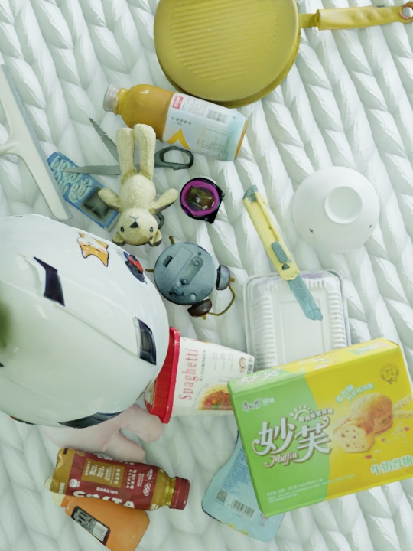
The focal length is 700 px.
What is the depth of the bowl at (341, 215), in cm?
91.9
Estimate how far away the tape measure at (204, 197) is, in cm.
93.7
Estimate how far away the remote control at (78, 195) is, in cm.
95.1
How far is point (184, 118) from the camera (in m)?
0.891
